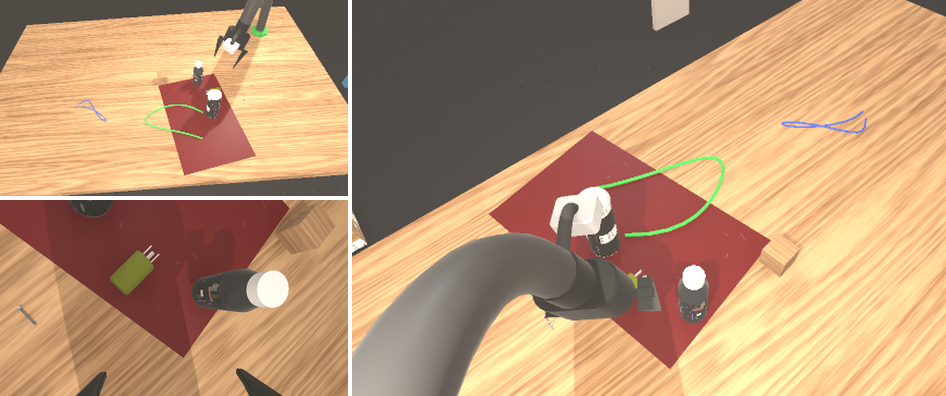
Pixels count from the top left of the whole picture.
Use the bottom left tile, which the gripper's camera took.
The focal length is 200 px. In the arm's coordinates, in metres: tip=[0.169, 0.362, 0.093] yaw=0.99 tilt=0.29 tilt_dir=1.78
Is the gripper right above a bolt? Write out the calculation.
Bolt: pixel (26, 314)
Where the gripper would land: (144, 335)
Gap right in the picture ≈ -0.136 m
Gap up in the picture ≈ 0.034 m
Picture right, in the arm's axes = (cos(yaw), sin(yaw)) = (cos(0.99), sin(0.99)) = (0.549, 0.836)
Picture up, in the arm's axes = (-sin(yaw), cos(yaw)) = (-0.836, 0.549)
Move = gap right × picture right + gap up × picture up = -0.136 × (0.549, 0.836) + 0.034 × (-0.836, 0.549) = (-0.103, -0.095) m
New position = tip + move = (0.169, 0.362) + (-0.103, -0.095) = (0.066, 0.267) m
Length of the move = √((-0.103)² + (-0.095)²) = 0.140 m
Lined up (within 0.02 m)? 0.140 ≥ 0.02, so no
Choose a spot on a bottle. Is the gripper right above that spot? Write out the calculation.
Bottle: pixel (241, 290)
Where the gripper would land: (144, 335)
Gap right in the picture ≈ 0.074 m
Gap up in the picture ≈ 0.055 m
Picture right, in the arm's axes = (cos(yaw), sin(yaw)) = (cos(0.99), sin(0.99)) = (0.549, 0.836)
Picture up, in the arm's axes = (-sin(yaw), cos(yaw)) = (-0.836, 0.549)
Move = gap right × picture right + gap up × picture up = 0.074 × (0.549, 0.836) + 0.055 × (-0.836, 0.549) = (-0.005, 0.092) m
New position = tip + move = (0.169, 0.362) + (-0.005, 0.092) = (0.164, 0.454) m
Length of the move = √((-0.005)² + 0.092²) = 0.092 m
Lined up (within 0.02 m)? 0.092 ≥ 0.02, so no
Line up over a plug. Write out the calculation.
Plug: pixel (132, 271)
Where the gripper would land: (144, 335)
Gap right in the picture ≈ -0.015 m
Gap up in the picture ≈ 0.079 m
Picture right, in the arm's axes = (cos(yaw), sin(yaw)) = (cos(0.99), sin(0.99)) = (0.549, 0.836)
Picture up, in the arm's axes = (-sin(yaw), cos(yaw)) = (-0.836, 0.549)
Move = gap right × picture right + gap up × picture up = -0.015 × (0.549, 0.836) + 0.079 × (-0.836, 0.549) = (-0.074, 0.031) m
New position = tip + move = (0.169, 0.362) + (-0.074, 0.031) = (0.095, 0.393) m
Length of the move = √((-0.074)² + 0.031²) = 0.080 m
Lined up before moving (within 0.02 m)? 0.080 ≥ 0.02, so no
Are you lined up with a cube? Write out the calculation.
Cube: pixel (306, 229)
Where the gripper would land: (144, 335)
Gap right in the picture ≈ 0.210 m
Gap up in the picture ≈ 0.134 m
Picture right, in the arm's axes = (cos(yaw), sin(yaw)) = (cos(0.99), sin(0.99)) = (0.549, 0.836)
Picture up, in the arm's axes = (-sin(yaw), cos(yaw)) = (-0.836, 0.549)
Move = gap right × picture right + gap up × picture up = 0.210 × (0.549, 0.836) + 0.134 × (-0.836, 0.549) = (0.003, 0.249) m
New position = tip + move = (0.169, 0.362) + (0.003, 0.249) = (0.172, 0.611) m
Length of the move = √(0.003² + 0.249²) = 0.249 m
Lined up (within 0.02 m)? 0.249 ≥ 0.02, so no
